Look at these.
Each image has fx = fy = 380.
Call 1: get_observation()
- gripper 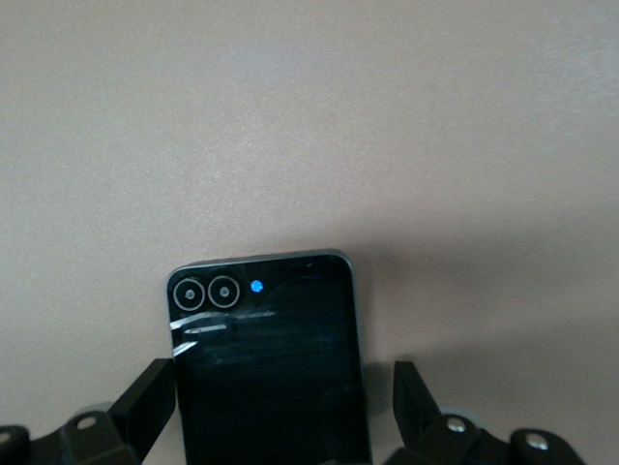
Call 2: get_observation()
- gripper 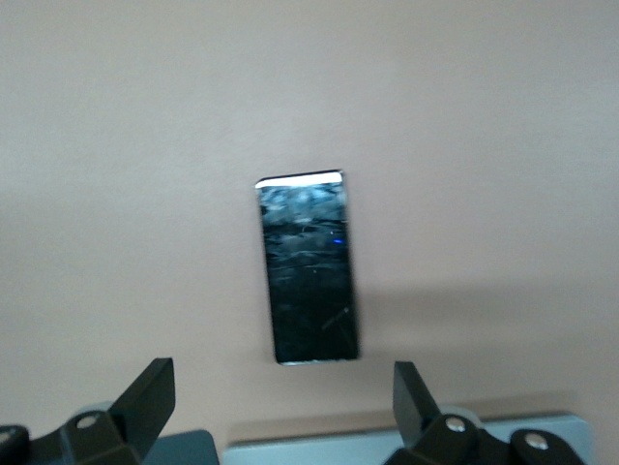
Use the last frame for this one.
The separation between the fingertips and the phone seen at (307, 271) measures six inches.
